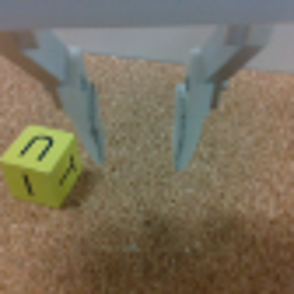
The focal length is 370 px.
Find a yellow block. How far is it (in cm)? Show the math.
Location: (43, 166)
Edges: (31, 200), (49, 129)
Apparent size = sqrt((49 - 31)^2 + (200 - 129)^2) = 73 px
Real size: about 4.6 cm
Distance = focal length * real size / apparent size = 370 * 4.6 / 73 = 23.3 cm
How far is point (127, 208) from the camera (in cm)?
23.6
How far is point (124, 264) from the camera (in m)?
0.208
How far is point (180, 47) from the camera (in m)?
0.363
